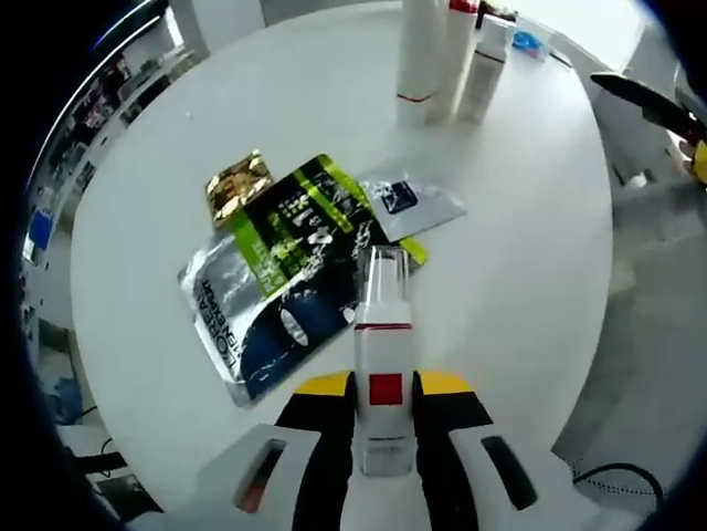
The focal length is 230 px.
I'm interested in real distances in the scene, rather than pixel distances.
> Let me check the distance from pixel (x=541, y=108) to pixel (x=248, y=425).
19.6 in.
> Estimate the distance that separates pixel (x=315, y=178) and pixel (x=319, y=185).
0.3 in.
> What's the z-distance of pixel (x=563, y=250) from the camera?
5.9 in.
> how far away is pixel (x=563, y=250) from pixel (x=542, y=227)
1.1 in.
> Please report the distance between the lens and pixel (x=319, y=185).
6.4 in.
> Could you estimate how far pixel (x=315, y=178) is from the camera?
6.5 in.
> distance from camera to pixel (x=541, y=108)?
8.7 in.
> I want to know how far pixel (x=248, y=425) is from the camera.
4.4 in.
